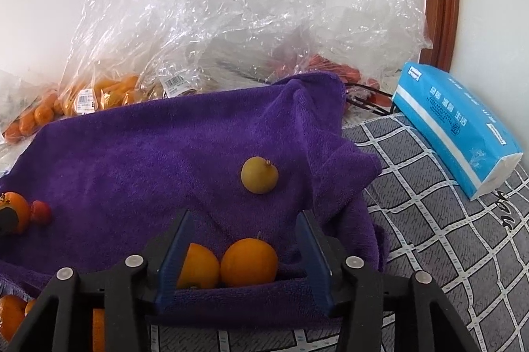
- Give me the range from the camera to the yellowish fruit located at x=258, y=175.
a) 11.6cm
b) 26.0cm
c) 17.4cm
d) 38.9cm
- c
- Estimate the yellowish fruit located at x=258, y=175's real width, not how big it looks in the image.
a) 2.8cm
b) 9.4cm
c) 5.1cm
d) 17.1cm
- a
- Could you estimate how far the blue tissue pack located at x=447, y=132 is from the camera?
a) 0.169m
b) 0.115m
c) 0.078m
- a
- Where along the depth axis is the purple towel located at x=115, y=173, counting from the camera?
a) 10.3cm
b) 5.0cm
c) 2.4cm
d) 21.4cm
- d
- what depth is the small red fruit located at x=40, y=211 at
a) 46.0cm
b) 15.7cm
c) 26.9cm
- b
